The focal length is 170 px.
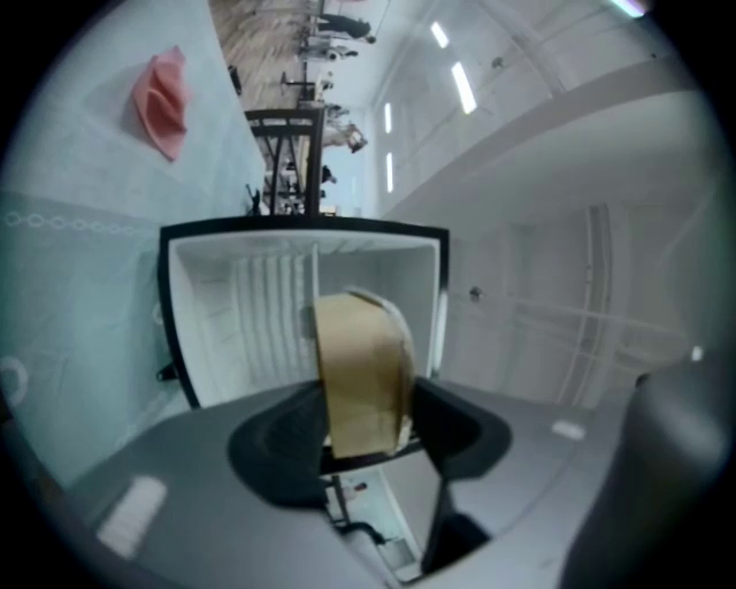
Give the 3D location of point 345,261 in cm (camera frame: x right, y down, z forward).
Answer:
(-6.0, -8.2, 42.6)

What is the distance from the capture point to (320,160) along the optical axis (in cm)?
79.9

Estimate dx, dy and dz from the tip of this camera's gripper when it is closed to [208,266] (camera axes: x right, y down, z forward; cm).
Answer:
(-29.8, -10.4, 13.5)

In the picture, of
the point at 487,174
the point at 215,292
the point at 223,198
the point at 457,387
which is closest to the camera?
the point at 457,387

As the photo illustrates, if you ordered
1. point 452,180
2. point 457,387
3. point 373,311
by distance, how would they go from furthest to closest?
point 452,180
point 373,311
point 457,387

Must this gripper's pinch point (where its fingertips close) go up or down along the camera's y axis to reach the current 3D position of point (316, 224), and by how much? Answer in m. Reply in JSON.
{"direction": "up", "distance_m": 0.145}

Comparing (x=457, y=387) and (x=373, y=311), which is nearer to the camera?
(x=457, y=387)

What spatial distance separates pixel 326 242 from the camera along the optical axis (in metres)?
0.261

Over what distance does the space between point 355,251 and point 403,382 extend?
1.000 ft

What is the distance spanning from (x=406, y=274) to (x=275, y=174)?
94.5cm

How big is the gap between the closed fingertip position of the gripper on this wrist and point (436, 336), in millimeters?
217

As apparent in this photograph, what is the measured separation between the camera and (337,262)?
422mm

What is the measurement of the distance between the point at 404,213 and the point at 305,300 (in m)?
2.323

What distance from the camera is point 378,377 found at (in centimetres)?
8.6

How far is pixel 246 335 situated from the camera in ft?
1.248

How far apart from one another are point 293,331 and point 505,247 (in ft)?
8.807

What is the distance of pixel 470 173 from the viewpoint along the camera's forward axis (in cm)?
110.9

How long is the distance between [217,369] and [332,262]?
0.342 m

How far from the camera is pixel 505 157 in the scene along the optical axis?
825mm

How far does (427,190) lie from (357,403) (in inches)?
80.43

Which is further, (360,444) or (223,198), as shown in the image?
(223,198)

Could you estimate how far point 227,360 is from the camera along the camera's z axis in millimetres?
292

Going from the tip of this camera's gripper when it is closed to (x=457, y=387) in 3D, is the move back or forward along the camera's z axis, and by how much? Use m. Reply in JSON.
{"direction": "back", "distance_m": 0.036}

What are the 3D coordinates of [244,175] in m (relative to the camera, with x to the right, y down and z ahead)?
(-0.417, -0.398, 0.436)

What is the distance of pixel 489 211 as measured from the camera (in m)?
1.635

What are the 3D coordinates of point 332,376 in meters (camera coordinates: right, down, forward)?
(-0.019, 0.042, 0.082)
